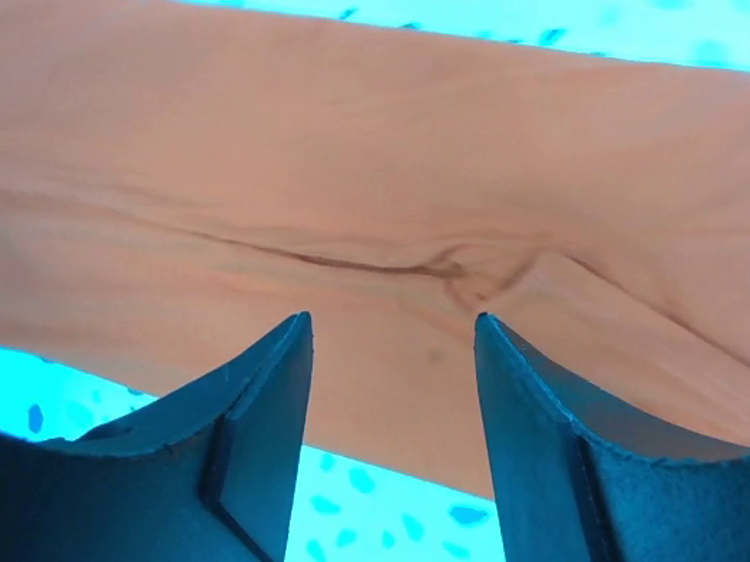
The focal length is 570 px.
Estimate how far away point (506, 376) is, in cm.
11.1
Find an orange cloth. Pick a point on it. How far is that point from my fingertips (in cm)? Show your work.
Where the fingertips would meet: at (391, 329), depth ~ 14.9 cm
Orange cloth: at (164, 177), depth ~ 29.2 cm
Forward = object depth - fingertip depth = 29.2 - 14.9 = 14.3 cm
Right of the fingertips ~ -12.0 cm
Down from the fingertips ~ -6.2 cm
Total distance = sqrt(forward**2 + right**2 + down**2) = sqrt(14.3**2 + (-12.0)**2 + (-6.2)**2) = 19.7 cm
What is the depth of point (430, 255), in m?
0.264
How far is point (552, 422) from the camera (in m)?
0.081
